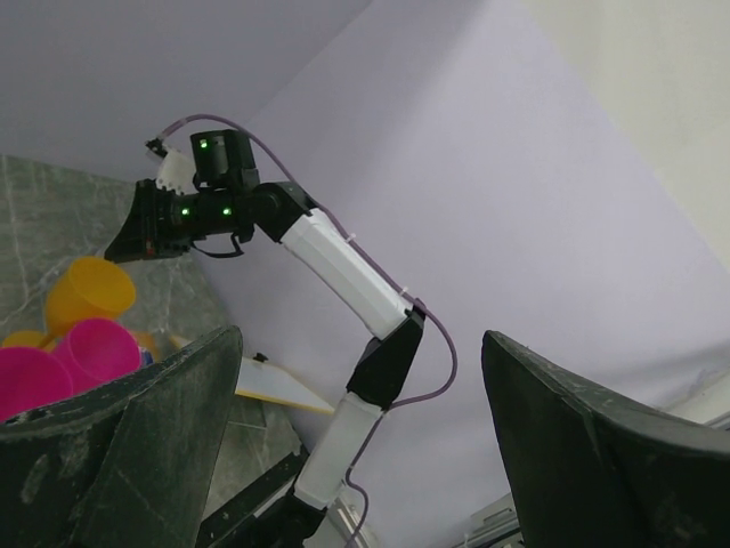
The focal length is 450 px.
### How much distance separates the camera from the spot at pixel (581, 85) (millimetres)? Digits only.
825

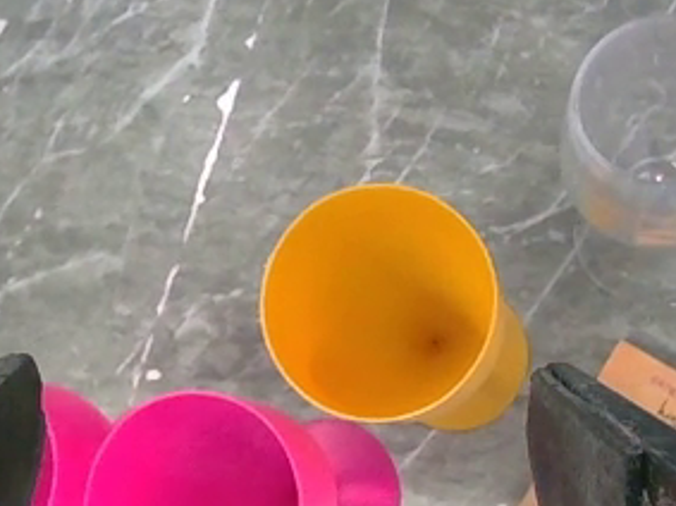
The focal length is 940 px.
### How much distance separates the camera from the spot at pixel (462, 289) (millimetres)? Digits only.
396

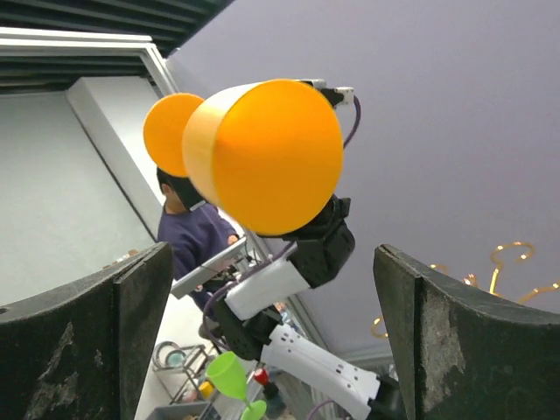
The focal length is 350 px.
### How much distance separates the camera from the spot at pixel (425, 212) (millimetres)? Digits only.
702

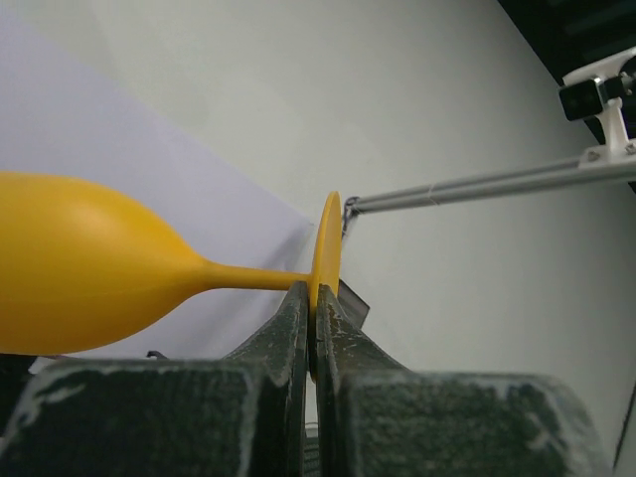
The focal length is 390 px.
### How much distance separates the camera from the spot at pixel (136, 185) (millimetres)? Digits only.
833

